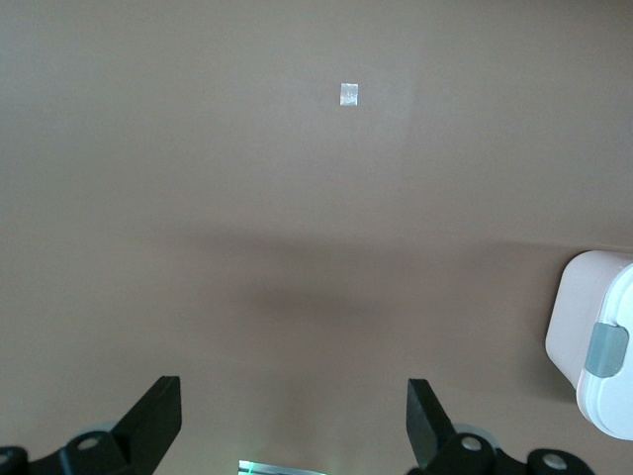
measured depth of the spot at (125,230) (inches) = 23.2
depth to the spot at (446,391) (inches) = 25.1
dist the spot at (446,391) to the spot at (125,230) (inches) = 22.9
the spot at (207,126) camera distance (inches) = 21.7
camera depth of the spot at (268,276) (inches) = 23.6
